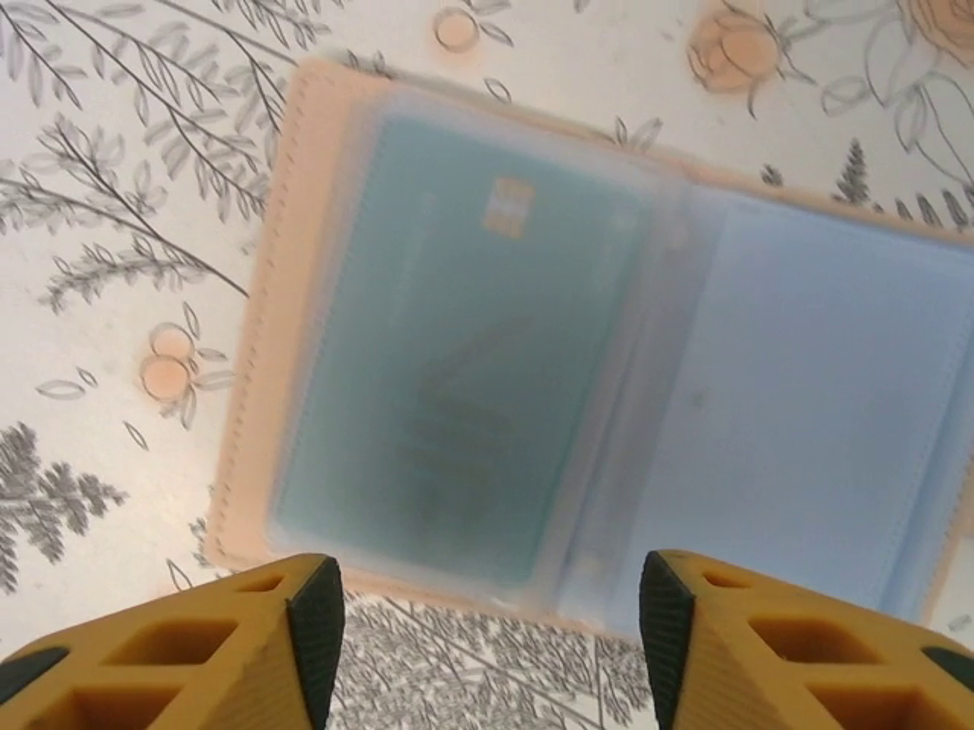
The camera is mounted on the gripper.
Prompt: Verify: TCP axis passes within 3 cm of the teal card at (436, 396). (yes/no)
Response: yes

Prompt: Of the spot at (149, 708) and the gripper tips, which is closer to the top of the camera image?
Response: the gripper tips

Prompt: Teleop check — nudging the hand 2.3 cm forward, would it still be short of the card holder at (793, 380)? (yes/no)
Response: yes

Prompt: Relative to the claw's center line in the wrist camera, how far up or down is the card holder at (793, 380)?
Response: up by 1.3 cm

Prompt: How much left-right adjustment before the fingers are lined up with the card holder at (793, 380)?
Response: right by 6.4 cm

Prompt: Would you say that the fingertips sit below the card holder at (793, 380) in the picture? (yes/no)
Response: yes

